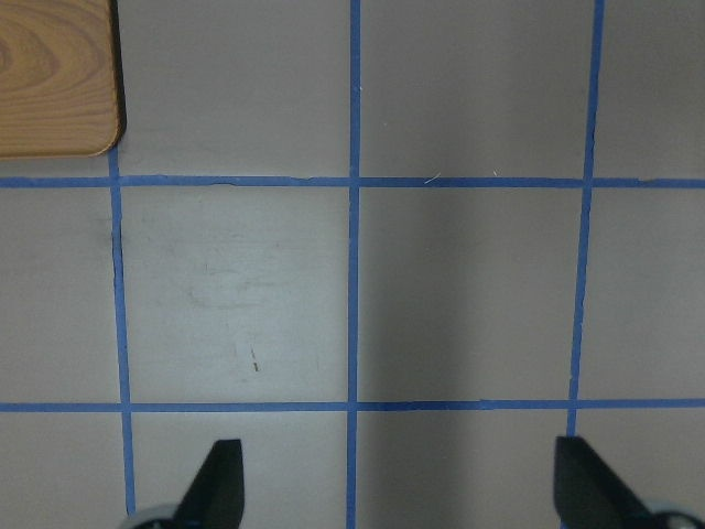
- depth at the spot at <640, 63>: 514 millimetres
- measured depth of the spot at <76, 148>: 503 millimetres
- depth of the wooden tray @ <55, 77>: 495 millimetres
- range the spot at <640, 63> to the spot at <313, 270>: 393 millimetres
